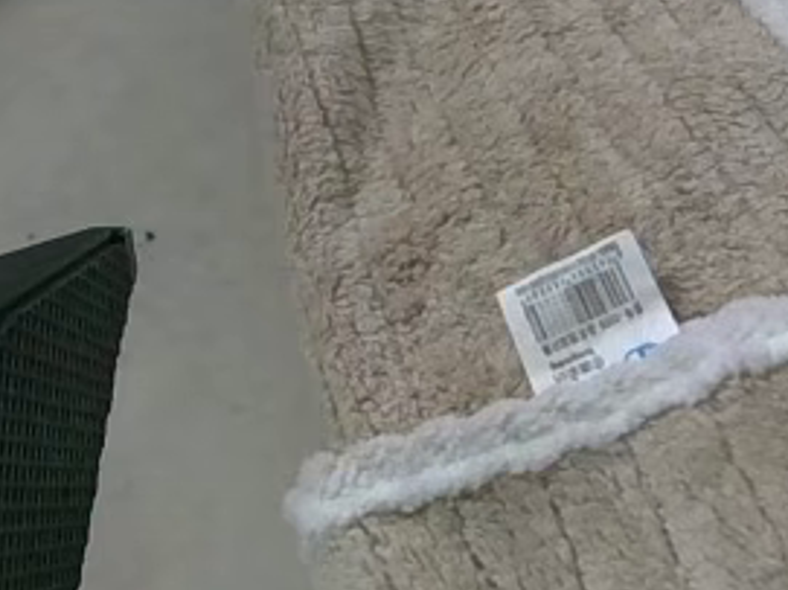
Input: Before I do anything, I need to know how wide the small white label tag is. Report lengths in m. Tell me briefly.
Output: Close to 0.025 metres.
